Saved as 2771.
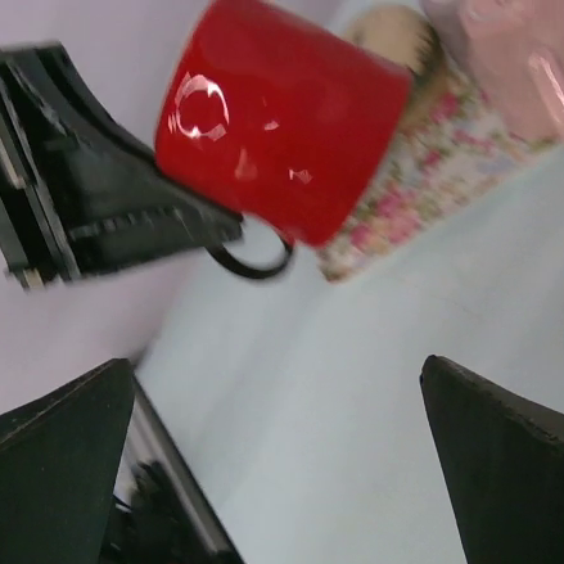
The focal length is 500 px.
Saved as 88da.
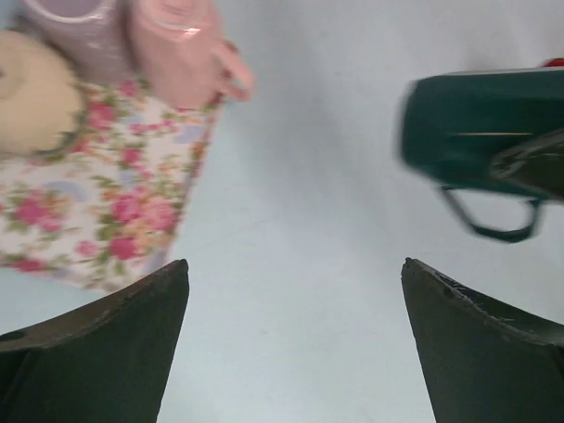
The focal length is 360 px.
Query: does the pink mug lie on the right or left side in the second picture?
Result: Left.
